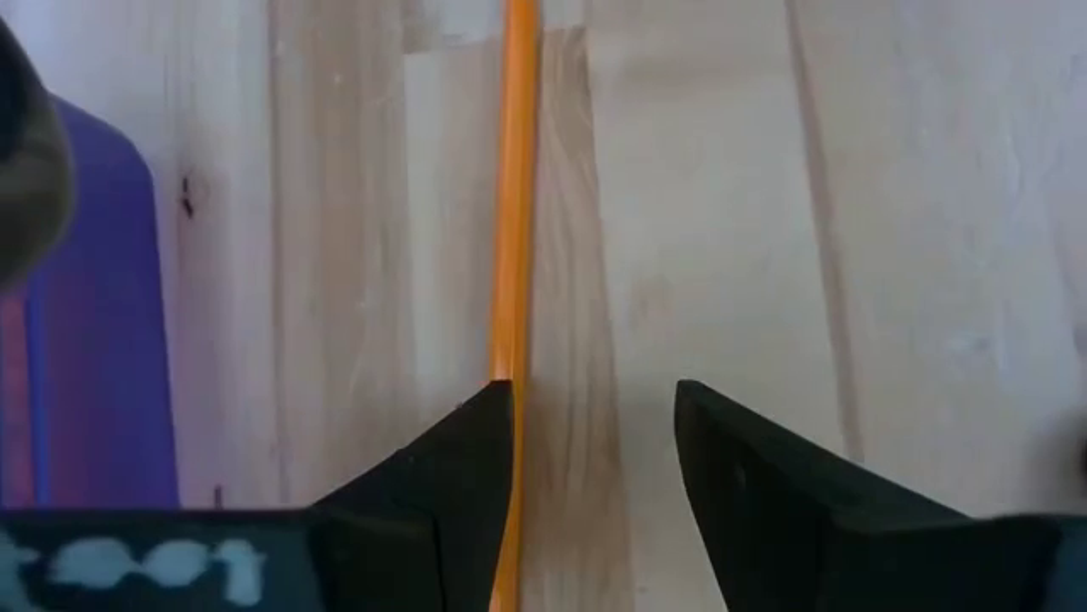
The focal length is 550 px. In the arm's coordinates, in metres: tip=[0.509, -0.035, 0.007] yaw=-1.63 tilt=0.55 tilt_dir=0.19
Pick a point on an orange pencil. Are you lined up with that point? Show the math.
Orange pencil: pixel (512, 311)
Spot straight below the gripper: (599, 407)
Error right in the image ≈ -0.017 m
Error up in the image ≈ 0.020 m
Image right, in the arm's axes = (cos(yaw), sin(yaw)) = (cos(-1.63), sin(-1.63)) = (-0.059, -0.998)
Image up, in the arm's axes = (-sin(yaw), cos(yaw)) = (0.998, -0.059)
Move = error right × image right + error up × image up = -0.017 × (-0.059, -0.998) + 0.020 × (0.998, -0.059) = (0.021, 0.016) m
Goal = tip + move = (0.509, -0.035) + (0.021, 0.016) = (0.530, -0.019) m
Distance to move = √(0.021² + 0.016²) = 0.026 m
Lined up (within 0.02 m)? 0.026 ≥ 0.02, so no
